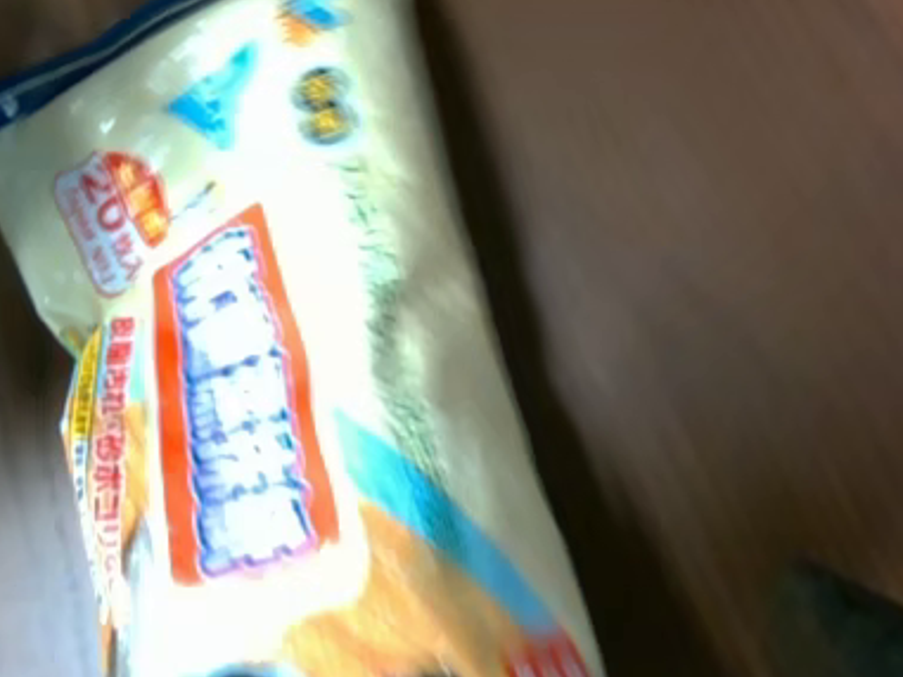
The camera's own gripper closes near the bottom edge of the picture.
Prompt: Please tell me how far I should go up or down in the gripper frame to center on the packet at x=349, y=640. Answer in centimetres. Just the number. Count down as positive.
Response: 4.0

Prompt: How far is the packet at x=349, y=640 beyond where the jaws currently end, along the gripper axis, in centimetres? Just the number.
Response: 4.3

